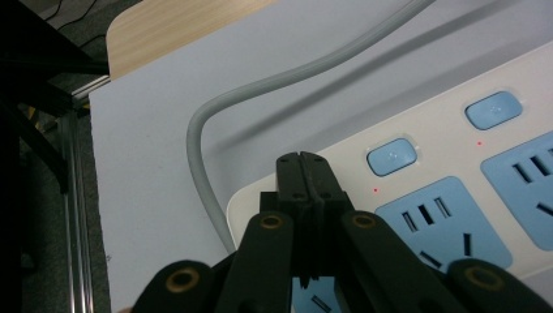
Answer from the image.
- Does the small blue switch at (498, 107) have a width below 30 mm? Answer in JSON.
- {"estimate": true}
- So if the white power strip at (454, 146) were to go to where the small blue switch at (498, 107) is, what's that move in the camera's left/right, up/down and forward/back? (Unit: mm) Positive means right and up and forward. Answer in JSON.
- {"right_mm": 17, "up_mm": 15, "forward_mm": 0}
